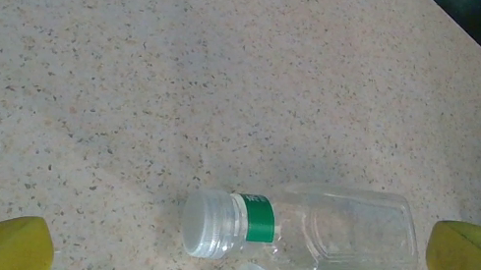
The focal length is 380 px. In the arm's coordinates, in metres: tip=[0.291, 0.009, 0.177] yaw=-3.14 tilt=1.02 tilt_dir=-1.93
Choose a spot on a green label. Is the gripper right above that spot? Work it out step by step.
Green label: at (260, 212)
Going straight down, the gripper lands at: (99, 262)
Error right in the image ≈ 0.082 m
Error up in the image ≈ 0.029 m
Image right, in the arm's axes = (cos(yaw), sin(yaw)) = (cos(-3.14), sin(-3.14)) = (-1.000, -0.002)
Image up, in the arm's axes = (-sin(yaw), cos(yaw)) = (0.002, -1.000)
Move = error right × image right + error up × image up = 0.082 × (-1.000, -0.002) + 0.029 × (0.002, -1.000) = (-0.082, -0.029) m
Goal = tip + move = (0.291, 0.009) + (-0.082, -0.029) = (0.209, -0.020) m
Length of the move = √((-0.082)² + (-0.029)²) = 0.087 m
Lined up (within 0.02 m)? 0.087 ≥ 0.02, so no
